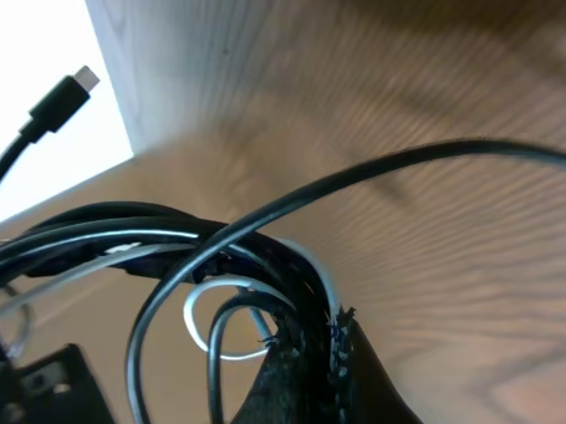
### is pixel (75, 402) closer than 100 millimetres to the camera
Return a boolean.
false

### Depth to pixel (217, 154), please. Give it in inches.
roughly 15.7 inches

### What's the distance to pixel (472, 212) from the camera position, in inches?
roughly 6.3 inches

